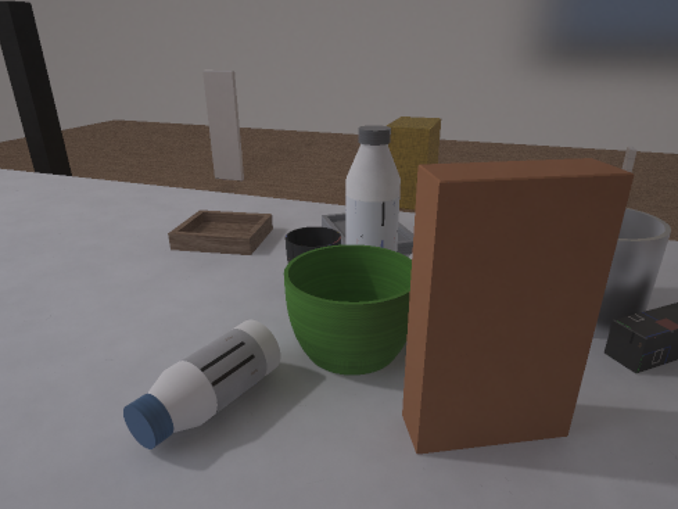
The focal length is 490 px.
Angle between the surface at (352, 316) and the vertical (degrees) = 1
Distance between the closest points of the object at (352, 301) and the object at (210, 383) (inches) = 0.7
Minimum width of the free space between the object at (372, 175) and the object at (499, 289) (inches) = 7.1
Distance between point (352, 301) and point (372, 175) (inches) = 4.6
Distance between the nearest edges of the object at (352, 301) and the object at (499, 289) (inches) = 1.4
